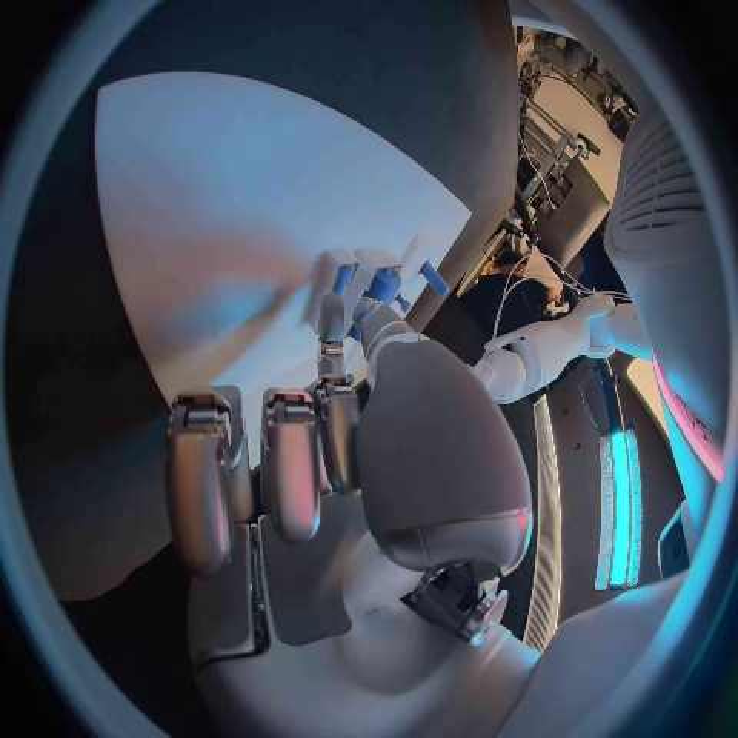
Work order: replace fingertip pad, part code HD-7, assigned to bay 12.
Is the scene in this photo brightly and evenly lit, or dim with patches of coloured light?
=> Dim with patches of coloured light
What's the z-distance of the spot near (231, 231) from the camera (cm)?
=> 6.8 cm
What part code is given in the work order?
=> The part code is HD-7.
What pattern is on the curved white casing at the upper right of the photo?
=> It has a row of parallel slots, like a vent.
distance camera the surface at (500, 362)
Give it in cm.
=> 34.9 cm
Camera-to-surface at (206, 286) range (cm)?
=> 7.5 cm
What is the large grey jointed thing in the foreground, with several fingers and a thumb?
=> It is a robotic hand.
Is the surface at (222, 237) at less than 4.7 cm from the camera? Return a boolean.
=> false
